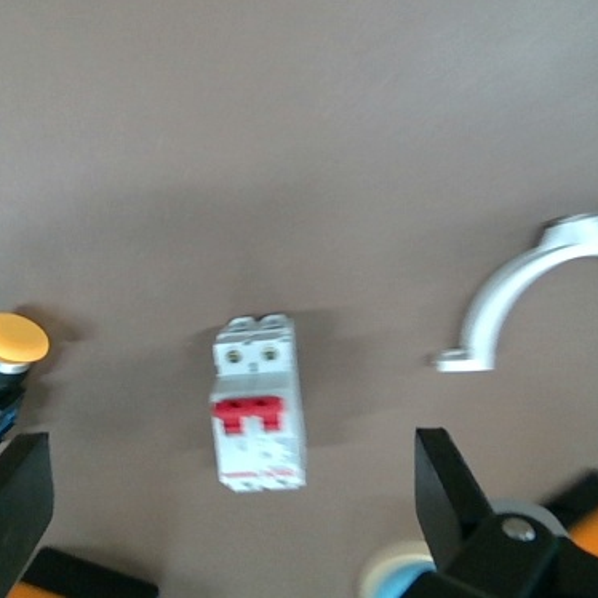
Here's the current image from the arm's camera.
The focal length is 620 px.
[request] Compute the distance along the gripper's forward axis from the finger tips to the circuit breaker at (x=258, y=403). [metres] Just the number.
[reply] 0.111
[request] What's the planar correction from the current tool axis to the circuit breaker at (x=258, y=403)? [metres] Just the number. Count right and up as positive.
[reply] [0.005, -0.038]
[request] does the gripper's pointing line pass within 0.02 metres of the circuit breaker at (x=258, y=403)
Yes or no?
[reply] No.
